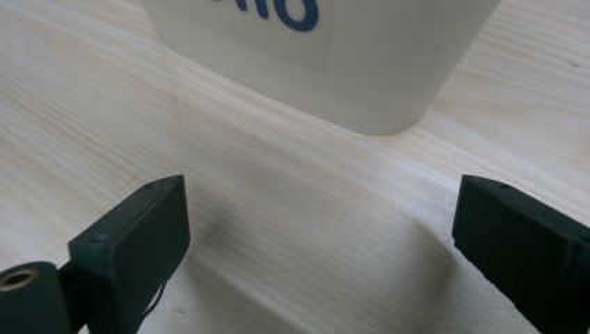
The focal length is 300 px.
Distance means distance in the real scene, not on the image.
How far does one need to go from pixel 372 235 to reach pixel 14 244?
122 millimetres

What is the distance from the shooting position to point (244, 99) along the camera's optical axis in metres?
0.133

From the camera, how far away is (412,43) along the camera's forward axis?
0.082 meters

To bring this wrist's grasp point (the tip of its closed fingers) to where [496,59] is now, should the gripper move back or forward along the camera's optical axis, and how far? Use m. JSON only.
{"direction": "forward", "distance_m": 0.033}

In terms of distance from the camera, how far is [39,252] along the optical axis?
101 mm

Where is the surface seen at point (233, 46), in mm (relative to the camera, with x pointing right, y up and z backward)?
(-24, 47, -118)

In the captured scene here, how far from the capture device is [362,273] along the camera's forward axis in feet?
0.323

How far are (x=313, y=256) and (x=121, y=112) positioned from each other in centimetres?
10.1

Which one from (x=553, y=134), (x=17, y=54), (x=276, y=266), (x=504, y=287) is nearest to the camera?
(x=504, y=287)

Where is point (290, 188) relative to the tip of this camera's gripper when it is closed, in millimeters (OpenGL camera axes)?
(-10, -2, 0)

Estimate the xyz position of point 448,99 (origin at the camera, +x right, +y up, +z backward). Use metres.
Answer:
(0.068, 0.030, -0.133)

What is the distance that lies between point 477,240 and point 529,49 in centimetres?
12.5

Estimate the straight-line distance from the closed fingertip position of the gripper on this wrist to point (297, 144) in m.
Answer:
0.020

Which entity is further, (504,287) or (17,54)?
(17,54)

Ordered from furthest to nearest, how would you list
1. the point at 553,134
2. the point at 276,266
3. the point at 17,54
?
1. the point at 17,54
2. the point at 553,134
3. the point at 276,266

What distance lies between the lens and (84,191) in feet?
0.367

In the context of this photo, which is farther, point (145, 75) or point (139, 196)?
point (145, 75)

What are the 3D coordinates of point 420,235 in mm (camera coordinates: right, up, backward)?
(44, -24, -104)

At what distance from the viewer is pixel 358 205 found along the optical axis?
0.110m

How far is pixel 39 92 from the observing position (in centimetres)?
13.5

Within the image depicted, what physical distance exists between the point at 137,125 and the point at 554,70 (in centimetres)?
19.1

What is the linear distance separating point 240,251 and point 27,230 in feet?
0.247

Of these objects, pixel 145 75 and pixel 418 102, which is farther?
pixel 145 75

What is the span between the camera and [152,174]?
115 millimetres

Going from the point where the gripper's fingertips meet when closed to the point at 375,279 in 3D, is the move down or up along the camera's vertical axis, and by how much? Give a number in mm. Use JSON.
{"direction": "down", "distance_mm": 30}

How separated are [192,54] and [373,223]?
109 millimetres

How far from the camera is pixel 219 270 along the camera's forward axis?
99mm
